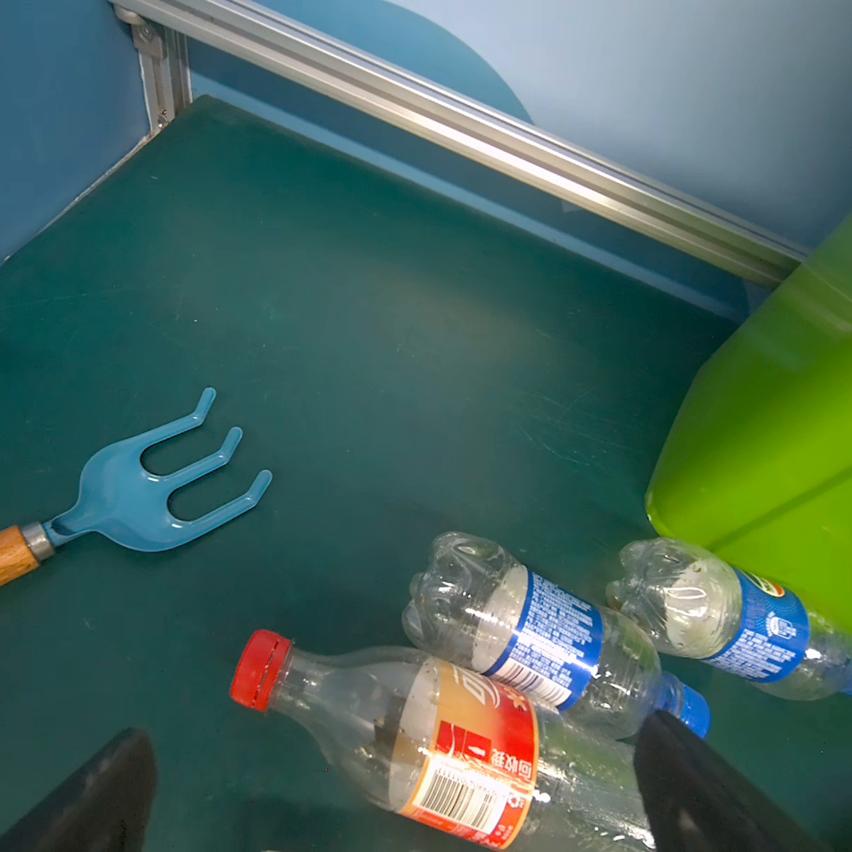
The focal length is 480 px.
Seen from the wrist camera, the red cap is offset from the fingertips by 5.0cm to the left.
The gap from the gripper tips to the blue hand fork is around 21.3cm.
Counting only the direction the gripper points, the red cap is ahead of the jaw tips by 8.8cm.
